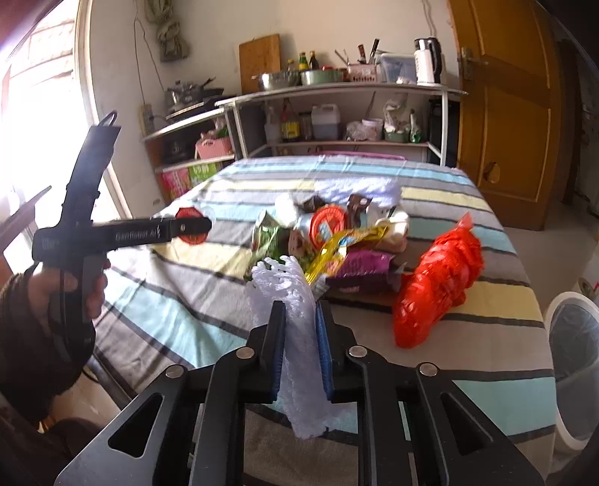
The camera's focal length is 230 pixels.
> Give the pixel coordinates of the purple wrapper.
column 359, row 269
